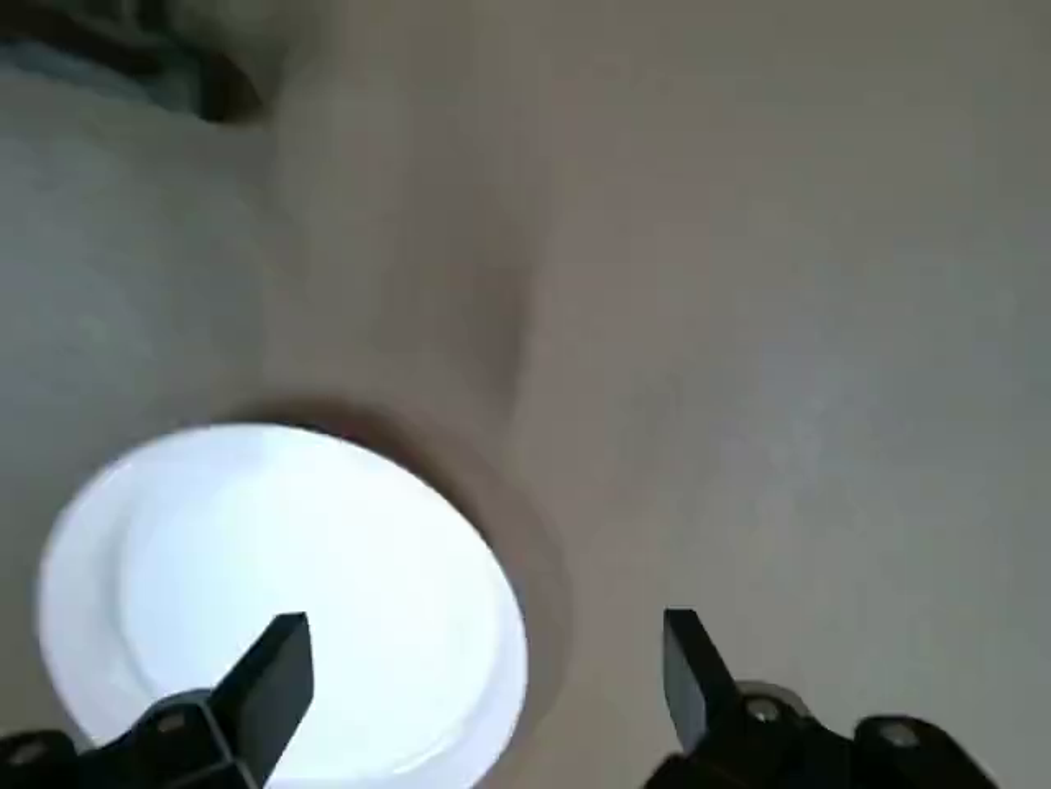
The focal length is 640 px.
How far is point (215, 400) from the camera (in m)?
0.232
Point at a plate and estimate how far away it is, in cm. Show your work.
Position in the image: (281, 590)
Endpoints: (38, 606), (518, 606)
Size in pixels = 518 - 38 = 480 px
Actual size ≈ 18.7 cm
Distance from the camera = focal length * actual size / size in pixels = 640 * 18.7 / 480 = 24.9 cm
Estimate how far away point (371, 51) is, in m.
0.198
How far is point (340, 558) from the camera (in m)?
0.247
